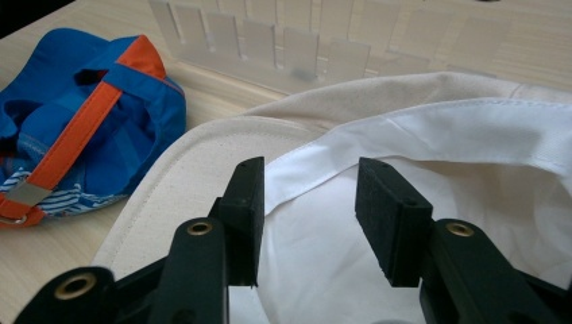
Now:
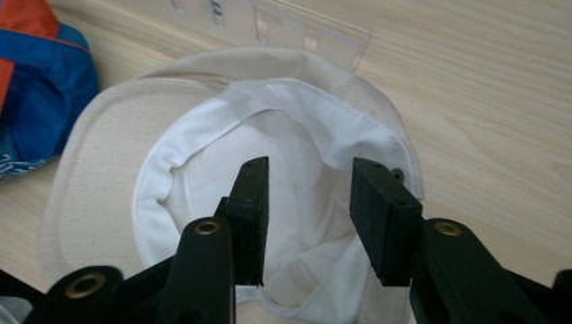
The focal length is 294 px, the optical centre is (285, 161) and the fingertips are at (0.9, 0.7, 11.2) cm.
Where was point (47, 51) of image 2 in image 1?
[153, 88]
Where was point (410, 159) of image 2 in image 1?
out of view
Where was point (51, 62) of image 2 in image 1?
[153, 98]
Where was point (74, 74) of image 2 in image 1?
[170, 112]
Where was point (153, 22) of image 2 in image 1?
[246, 85]
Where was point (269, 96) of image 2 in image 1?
[384, 135]
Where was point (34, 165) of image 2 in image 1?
[100, 201]
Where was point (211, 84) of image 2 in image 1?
[311, 127]
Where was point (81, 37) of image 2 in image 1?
[181, 89]
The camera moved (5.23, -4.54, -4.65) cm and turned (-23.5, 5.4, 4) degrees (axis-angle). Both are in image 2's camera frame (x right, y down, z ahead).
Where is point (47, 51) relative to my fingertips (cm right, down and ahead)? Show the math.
Same point in image 1: (153, 88)
Lens distortion: small
Without the rotation = (153, 88) rotated by (23.5, -5.4, -4) degrees = (72, -59)
Shift in y = -59 - 51 = -110 px
Pixels from centre = -59 - 161 = -220 px
Depth = (focal length * move down - pixels from centre * move ahead) / shift = (294 * (-4.54) - (-220) * (-4.65)) / (-110) = (-1334.76 - 1023) / (-110) = -2357.76 / (-110) = 21.4 cm
Right of the camera ~ -17.5 cm
Down from the camera ~ -8.1 cm
From the fingertips = (right, down, depth) - fingertips = (-17.5, -8.1, 21.4) - (0.9, 0.7, 11.2) = (-18.4, -8.8, 10.2) cm
Is that point where the fingertips would close? no
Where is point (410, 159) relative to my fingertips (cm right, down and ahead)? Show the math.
Same point in image 1: out of view, so can't triangulate
Depth by eye ~ 11.7 cm
Right of the camera = (x - centre x) * depth / focal length = (410 - 285) * 11.7 / 294 = 5.0 cm
Down from the camera = (y - centre y) * depth / focal length = (159 - 161) * 11.7 / 294 = -0.1 cm
From the fingertips = (right, down, depth) - fingertips = (5.0, -0.1, 11.7) - (0.9, 0.7, 11.2) = (4.1, -0.8, 0.5) cm
Is that point where the fingertips would close? maybe
